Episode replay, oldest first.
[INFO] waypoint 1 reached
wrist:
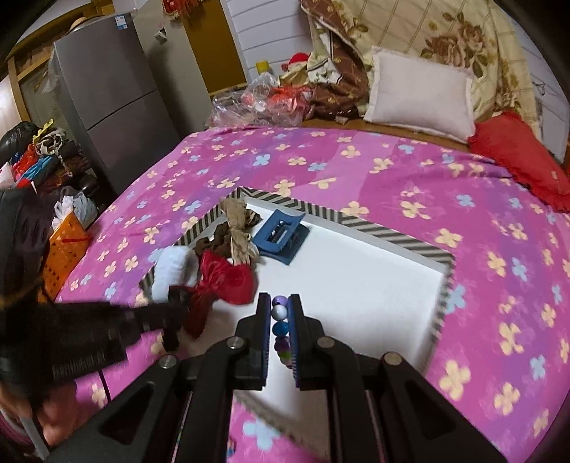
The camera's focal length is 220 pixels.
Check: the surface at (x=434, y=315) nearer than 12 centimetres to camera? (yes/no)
No.
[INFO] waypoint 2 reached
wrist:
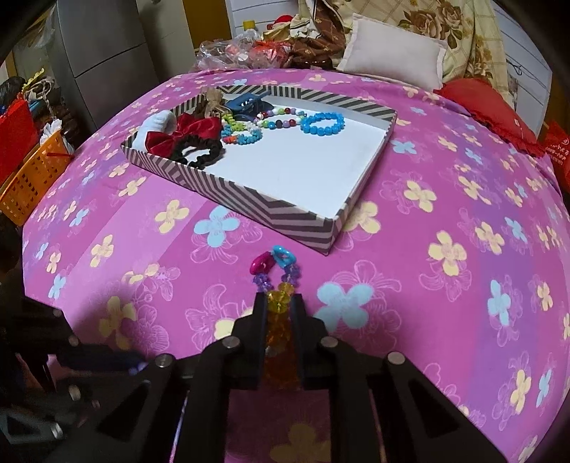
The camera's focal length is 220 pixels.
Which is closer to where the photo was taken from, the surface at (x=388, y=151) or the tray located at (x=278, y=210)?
In the comparison between the surface at (x=388, y=151) and the tray located at (x=278, y=210), the closer to the camera is the tray located at (x=278, y=210).
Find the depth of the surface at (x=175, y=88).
In camera coordinates, the surface at (x=175, y=88) has a depth of 54.4 centimetres.
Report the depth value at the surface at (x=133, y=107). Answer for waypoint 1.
The range from the camera to the surface at (x=133, y=107) is 89.7 centimetres.
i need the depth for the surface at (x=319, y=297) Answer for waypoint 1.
Measured from the camera, the surface at (x=319, y=297) is 22.7 centimetres away.
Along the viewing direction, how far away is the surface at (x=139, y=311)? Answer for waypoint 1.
Looking through the camera, the surface at (x=139, y=311) is about 12.5 centimetres away.
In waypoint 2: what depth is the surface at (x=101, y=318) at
The surface at (x=101, y=318) is at a depth of 13.4 centimetres.
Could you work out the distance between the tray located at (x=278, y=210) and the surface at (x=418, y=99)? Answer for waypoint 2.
The direct distance between the tray located at (x=278, y=210) and the surface at (x=418, y=99) works out to 47.0 centimetres.
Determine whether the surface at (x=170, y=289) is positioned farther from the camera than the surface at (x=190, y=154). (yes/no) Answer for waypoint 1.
No.
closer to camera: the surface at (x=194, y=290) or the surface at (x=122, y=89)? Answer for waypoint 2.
The surface at (x=194, y=290) and the surface at (x=122, y=89) differ in depth, and the closer of them is the surface at (x=194, y=290).
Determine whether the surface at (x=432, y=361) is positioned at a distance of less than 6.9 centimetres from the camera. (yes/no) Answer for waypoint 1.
No.
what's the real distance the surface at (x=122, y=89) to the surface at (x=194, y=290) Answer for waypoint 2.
A straight line from the surface at (x=122, y=89) to the surface at (x=194, y=290) would be 148.5 centimetres long.
